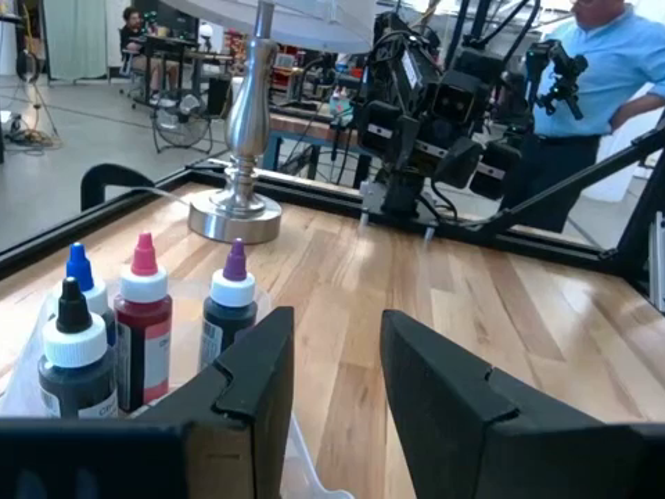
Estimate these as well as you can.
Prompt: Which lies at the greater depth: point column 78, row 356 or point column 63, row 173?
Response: Point column 63, row 173 is further away.

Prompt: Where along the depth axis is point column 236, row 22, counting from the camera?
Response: Estimated at 52.1 centimetres.

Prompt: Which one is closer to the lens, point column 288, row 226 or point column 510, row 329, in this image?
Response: Point column 510, row 329, it seems.

